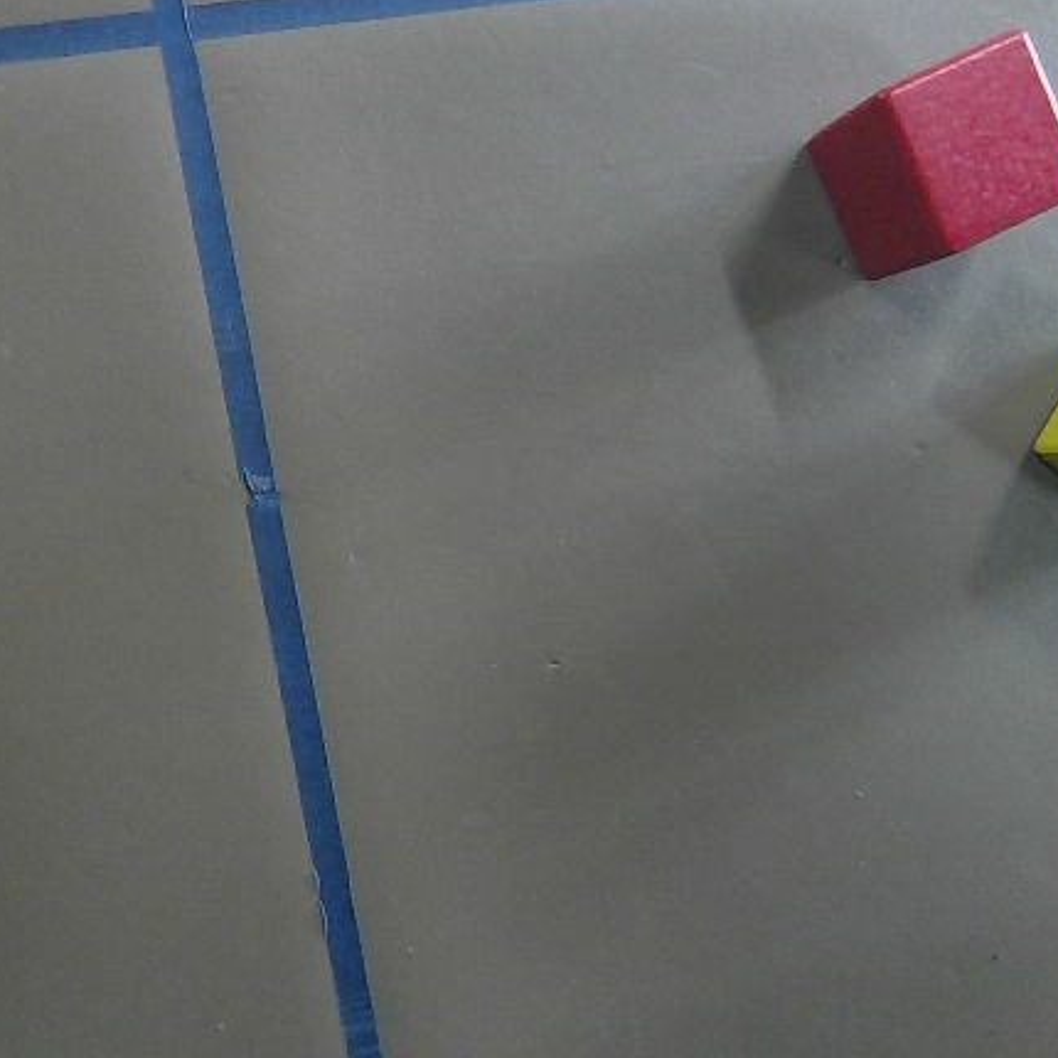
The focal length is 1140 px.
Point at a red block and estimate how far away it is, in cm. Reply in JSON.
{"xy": [958, 148], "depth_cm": 31.1}
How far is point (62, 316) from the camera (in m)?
0.321
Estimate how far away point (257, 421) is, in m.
0.331
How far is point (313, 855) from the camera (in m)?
0.336
